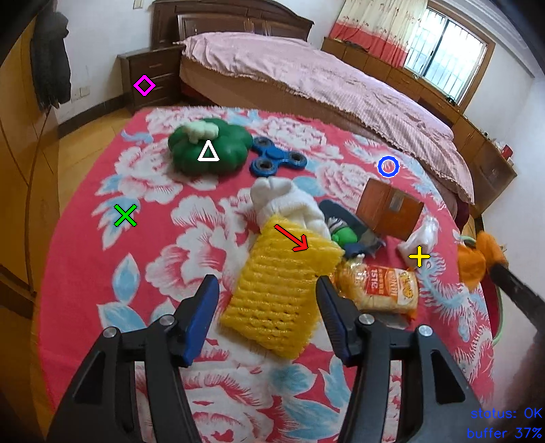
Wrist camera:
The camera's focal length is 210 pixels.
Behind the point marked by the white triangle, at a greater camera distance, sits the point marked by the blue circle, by 4.7in.
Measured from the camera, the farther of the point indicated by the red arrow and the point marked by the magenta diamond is the point marked by the magenta diamond.
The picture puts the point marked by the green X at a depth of 6.2in.
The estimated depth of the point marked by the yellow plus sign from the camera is 6.9in.
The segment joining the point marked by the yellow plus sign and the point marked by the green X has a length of 11.4in.
